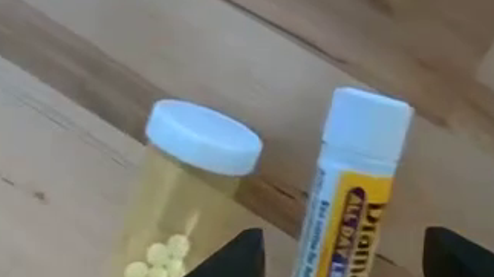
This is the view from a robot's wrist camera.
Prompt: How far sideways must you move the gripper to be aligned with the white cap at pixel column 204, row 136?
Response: Should be 3.4cm left.

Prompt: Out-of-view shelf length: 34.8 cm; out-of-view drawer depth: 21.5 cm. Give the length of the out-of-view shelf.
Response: The out-of-view shelf is 34.8 cm long.

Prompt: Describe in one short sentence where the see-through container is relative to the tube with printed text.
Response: The see-through container is next to the printed tube, on its left.

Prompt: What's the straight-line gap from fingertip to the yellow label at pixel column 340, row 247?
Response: 0.4cm.

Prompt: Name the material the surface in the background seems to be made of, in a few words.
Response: Wood, or a wood-look finish.

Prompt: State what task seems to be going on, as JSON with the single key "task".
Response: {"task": "reaching toward a small labelled tube, perhaps to pick it up"}

